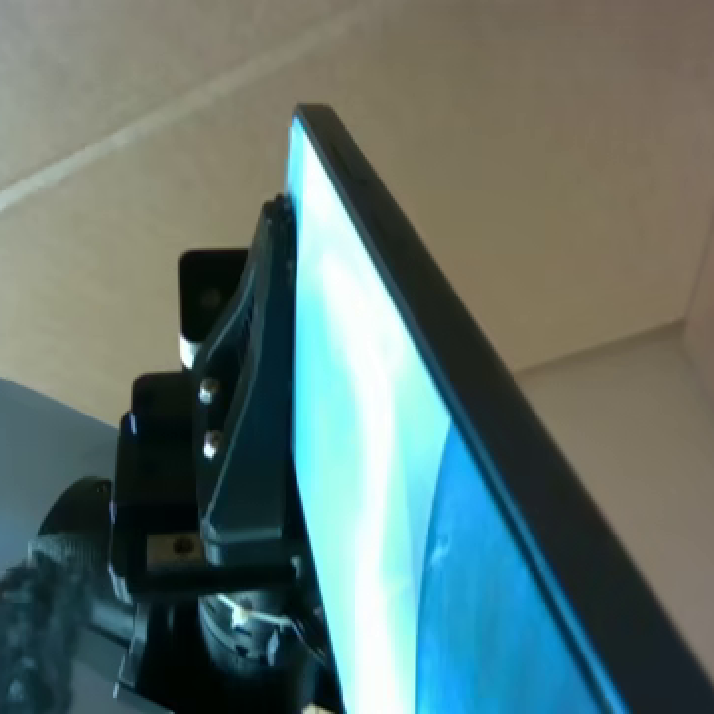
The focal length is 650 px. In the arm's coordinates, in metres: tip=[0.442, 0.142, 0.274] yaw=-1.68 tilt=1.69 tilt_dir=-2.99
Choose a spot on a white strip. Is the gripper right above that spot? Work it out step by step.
White strip: at (201, 98)
Going straight down, the gripper lands: right of the picture
Offset right in the picture ≈ 0.031 m (measured in the arm's xy plane; from this camera angle, the point appears left of the landing spot)
Offset up in the picture ≈ -0.390 m
Picture right, in the arm's axes = (cos(yaw), sin(yaw)) = (cos(-1.68), sin(-1.68)) = (-0.109, -0.994)
Picture up, in the arm's axes = (-sin(yaw), cos(yaw)) = (0.994, -0.109)
Move = offset right · picture right + offset up · picture up = 0.031 · (-0.109, -0.994) + (-0.390) · (0.994, -0.109) = (-0.391, 0.012) m
New position = tip + move = (0.442, 0.142) + (-0.391, 0.012) = (0.051, 0.154) m
Length of the move = √((-0.391)² + 0.012²) = 0.391 m
Lined up (within 0.02 m)? 0.391 ≥ 0.02, so no
